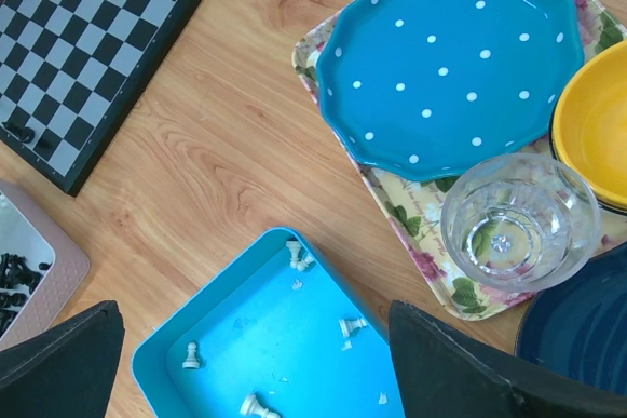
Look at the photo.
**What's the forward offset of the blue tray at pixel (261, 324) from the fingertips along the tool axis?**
137 mm in the pointing direction.

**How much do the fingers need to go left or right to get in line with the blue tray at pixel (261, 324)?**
That's 11 mm to the right.

